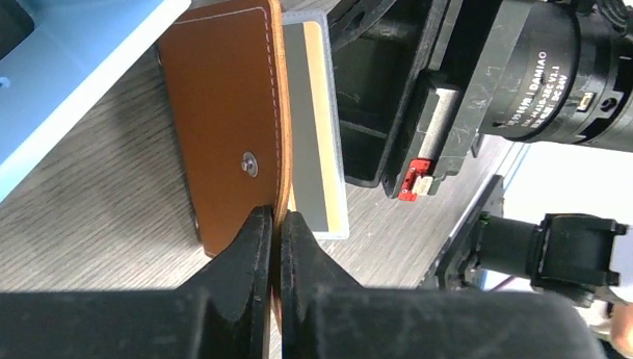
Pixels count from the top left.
Of pixel (299, 168) and pixel (234, 357), the one with the larger depth is pixel (299, 168).
From the lens, pixel (74, 83) is about eight centimetres away.
Of the pair pixel (338, 338) and pixel (347, 85), the one farther out is pixel (347, 85).
Along the camera's viewing axis, pixel (441, 335) is three centimetres out.
The depth of pixel (522, 157) is seventy-one centimetres.
